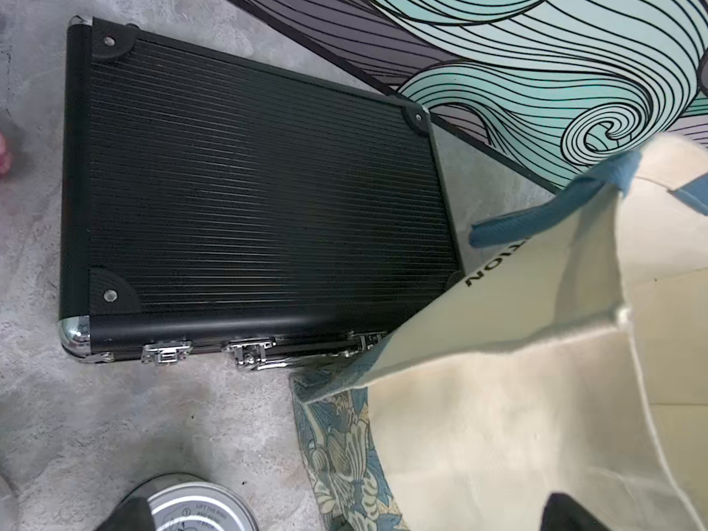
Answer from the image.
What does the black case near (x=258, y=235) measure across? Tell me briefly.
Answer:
About 284 millimeters, judging by the image.
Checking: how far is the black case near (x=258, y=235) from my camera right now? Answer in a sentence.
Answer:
It's roughly 263 millimeters from the lens.
